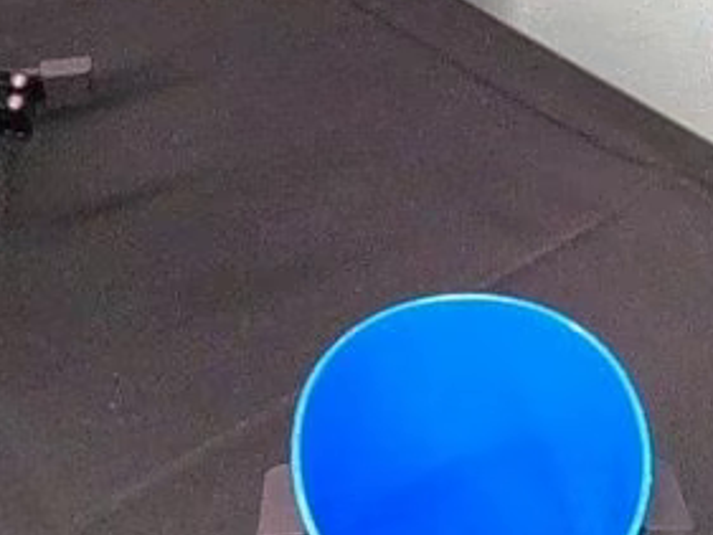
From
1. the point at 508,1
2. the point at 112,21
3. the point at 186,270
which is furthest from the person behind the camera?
the point at 508,1

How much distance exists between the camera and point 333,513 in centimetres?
18.8

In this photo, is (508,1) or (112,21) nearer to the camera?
(112,21)

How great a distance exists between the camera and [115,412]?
1.257 feet

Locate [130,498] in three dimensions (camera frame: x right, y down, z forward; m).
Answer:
(-0.077, 0.079, 0.354)

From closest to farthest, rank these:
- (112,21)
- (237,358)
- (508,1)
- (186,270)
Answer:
1. (237,358)
2. (186,270)
3. (112,21)
4. (508,1)

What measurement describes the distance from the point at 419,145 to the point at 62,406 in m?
0.21

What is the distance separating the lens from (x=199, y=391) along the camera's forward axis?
1.272ft

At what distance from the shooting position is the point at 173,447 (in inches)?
14.53

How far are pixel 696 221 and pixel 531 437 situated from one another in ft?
0.92

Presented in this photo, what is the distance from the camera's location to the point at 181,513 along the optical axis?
34.8cm

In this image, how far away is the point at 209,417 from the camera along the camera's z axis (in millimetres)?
378

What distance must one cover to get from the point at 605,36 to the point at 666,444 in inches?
24.61

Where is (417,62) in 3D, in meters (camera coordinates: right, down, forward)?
(0.034, -0.116, 0.554)

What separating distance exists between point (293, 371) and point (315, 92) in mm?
198

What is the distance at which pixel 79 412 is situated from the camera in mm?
384

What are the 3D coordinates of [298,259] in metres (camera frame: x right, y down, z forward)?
(-0.025, -0.004, 0.440)

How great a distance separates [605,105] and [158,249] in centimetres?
23.9

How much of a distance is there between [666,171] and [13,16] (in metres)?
0.41

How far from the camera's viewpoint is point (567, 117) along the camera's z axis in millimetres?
507

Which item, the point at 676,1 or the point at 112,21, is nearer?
the point at 112,21

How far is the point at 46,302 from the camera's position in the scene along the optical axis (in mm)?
429

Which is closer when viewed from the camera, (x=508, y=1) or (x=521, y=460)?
(x=521, y=460)
